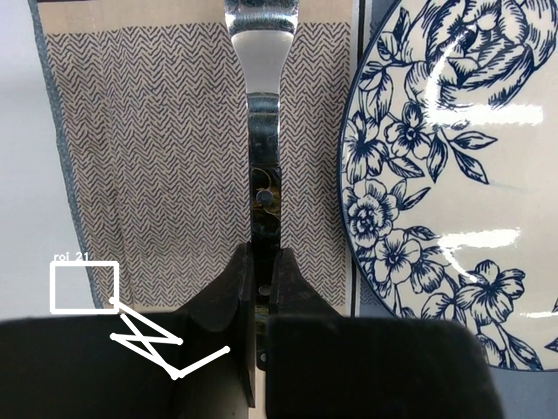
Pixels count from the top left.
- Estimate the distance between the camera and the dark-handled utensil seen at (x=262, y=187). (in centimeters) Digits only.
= 12.0
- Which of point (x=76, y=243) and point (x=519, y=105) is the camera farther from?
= point (x=76, y=243)
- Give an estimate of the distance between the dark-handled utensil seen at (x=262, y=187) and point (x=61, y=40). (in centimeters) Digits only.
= 12.6
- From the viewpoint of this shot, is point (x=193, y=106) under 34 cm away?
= Yes.
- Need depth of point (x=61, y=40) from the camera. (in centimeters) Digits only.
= 15.8
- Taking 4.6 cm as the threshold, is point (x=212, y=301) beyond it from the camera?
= Yes.
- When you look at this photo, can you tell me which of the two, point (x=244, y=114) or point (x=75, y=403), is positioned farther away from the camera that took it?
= point (x=244, y=114)
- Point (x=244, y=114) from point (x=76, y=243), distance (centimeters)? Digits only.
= 11.9
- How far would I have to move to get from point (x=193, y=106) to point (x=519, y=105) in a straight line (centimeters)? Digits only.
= 15.2
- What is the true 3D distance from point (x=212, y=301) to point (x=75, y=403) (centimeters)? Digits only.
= 5.7
